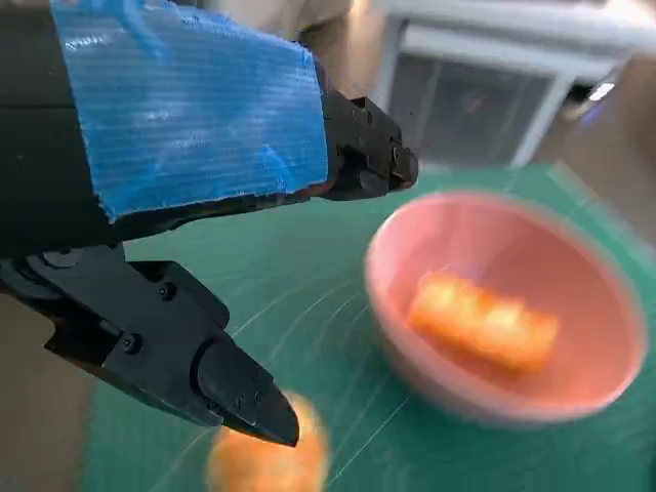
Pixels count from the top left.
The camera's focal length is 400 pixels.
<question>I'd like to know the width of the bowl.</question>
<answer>The estimated width of the bowl is 0.189 m.</answer>
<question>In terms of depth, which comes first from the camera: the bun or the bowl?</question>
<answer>Of the bun and the bowl, the one in front from the camera's view is the bun.</answer>
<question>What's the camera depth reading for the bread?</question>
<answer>The camera's distance to the bread comes out to 0.292 m.</answer>
